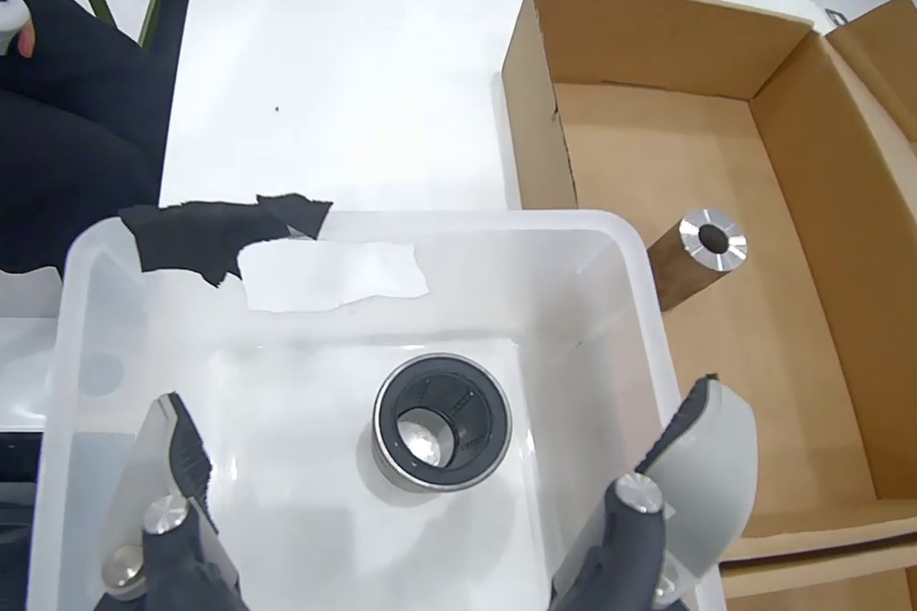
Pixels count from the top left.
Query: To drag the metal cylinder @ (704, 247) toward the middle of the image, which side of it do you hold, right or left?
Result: Left.
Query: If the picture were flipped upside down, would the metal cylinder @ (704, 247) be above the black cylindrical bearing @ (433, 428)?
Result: No.
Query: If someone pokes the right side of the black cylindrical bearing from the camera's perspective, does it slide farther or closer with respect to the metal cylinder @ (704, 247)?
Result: Farther.
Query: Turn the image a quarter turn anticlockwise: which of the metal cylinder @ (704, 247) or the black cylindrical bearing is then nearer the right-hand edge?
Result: The black cylindrical bearing.
